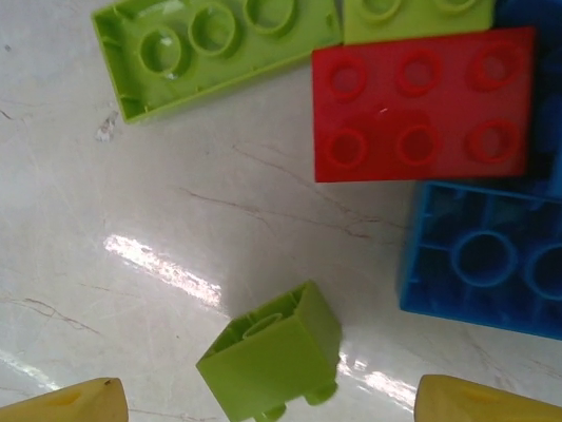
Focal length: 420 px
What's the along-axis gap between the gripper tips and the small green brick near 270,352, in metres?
0.011
